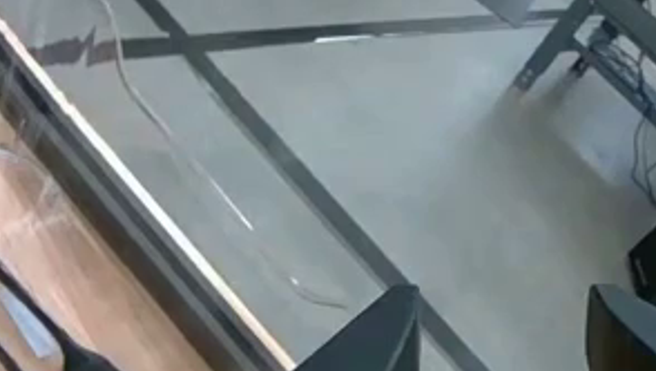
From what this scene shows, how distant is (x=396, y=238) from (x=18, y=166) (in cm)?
152.4

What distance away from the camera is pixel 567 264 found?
2162 mm

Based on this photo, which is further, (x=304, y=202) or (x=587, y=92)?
(x=587, y=92)

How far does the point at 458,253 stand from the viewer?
77.22 inches

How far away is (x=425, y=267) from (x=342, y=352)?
1810 millimetres

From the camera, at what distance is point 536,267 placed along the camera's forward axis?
2083 millimetres

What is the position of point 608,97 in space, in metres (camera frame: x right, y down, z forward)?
(1.290, -0.409, 3.186)

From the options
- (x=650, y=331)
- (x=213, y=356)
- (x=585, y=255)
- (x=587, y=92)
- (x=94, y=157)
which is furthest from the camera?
(x=587, y=92)

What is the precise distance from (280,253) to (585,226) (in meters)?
1.185

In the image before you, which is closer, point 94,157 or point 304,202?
point 94,157

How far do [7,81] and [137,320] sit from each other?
0.164 m

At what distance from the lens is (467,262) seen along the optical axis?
1.951m

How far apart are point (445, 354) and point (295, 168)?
60.5cm

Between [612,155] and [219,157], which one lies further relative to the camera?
[612,155]

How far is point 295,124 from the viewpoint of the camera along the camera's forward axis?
2035mm

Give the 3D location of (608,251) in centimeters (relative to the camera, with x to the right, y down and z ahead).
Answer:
(93.8, 22.0, 231.1)

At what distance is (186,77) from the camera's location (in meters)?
1.964

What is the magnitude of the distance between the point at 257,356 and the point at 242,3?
2.072 metres

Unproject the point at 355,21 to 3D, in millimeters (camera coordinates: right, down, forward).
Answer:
(110, -581, 2600)

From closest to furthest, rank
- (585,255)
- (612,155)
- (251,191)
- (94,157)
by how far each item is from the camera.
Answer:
(94,157) → (251,191) → (585,255) → (612,155)

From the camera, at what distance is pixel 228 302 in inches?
15.36

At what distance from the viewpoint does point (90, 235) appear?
403mm

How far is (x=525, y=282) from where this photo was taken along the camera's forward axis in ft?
6.577
